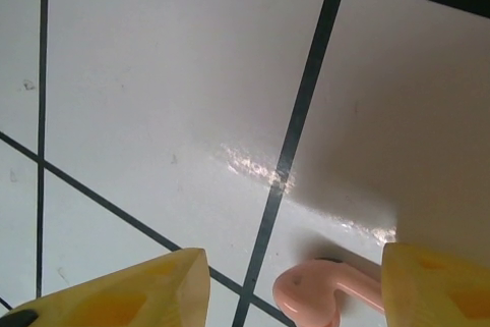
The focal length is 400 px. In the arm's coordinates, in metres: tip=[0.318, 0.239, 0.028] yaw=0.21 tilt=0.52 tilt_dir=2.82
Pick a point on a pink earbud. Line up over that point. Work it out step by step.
Pink earbud: pixel (315, 297)
Going straight down, the gripper lands at: (320, 234)
Gap right in the picture ~ 0.003 m
Gap up in the picture ~ -0.012 m
Picture right, in the arm's axes = (cos(yaw), sin(yaw)) = (cos(0.21), sin(0.21)) = (0.978, 0.208)
Picture up, in the arm's axes = (-sin(yaw), cos(yaw)) = (-0.208, 0.978)
Move = gap right * picture right + gap up * picture up = 0.003 * (0.978, 0.208) + (-0.012) * (-0.208, 0.978) = (0.005, -0.011) m
New position = tip + move = (0.318, 0.239) + (0.005, -0.011) = (0.323, 0.228) m
Length of the move = sqrt(0.005**2 + (-0.011)**2) = 0.012 m
Lined up before moving (within 0.02 m)? 0.012 < 0.02, so yes
